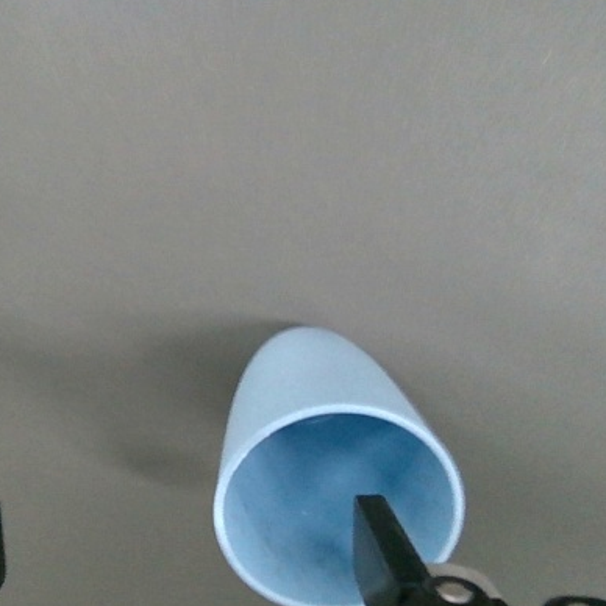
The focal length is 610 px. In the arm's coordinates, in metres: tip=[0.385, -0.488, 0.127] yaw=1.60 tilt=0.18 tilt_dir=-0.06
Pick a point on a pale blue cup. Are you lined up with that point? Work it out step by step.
Pale blue cup: at (292, 403)
Going straight down, the gripper lands at: (200, 365)
Error right in the image: about 0.034 m
Error up in the image: about 0.023 m (as if seen from straight overhead; perspective puts the point's pixel below the landing spot)
Image right, in the arm's axes = (cos(yaw), sin(yaw)) = (cos(1.60), sin(1.60)) = (-0.029, 1.000)
Image up, in the arm's axes = (-sin(yaw), cos(yaw)) = (-1.000, -0.029)
Move = error right * image right + error up * image up = 0.034 * (-0.029, 1.000) + 0.023 * (-1.000, -0.029) = (-0.024, 0.033) m
Goal = tip + move = (0.385, -0.488) + (-0.024, 0.033) = (0.361, -0.455) m
Length of the move = sqrt((-0.024)^2 + 0.033^2) = 0.041 m
Lined up (within 0.02 m)? 0.041 >= 0.02, so no
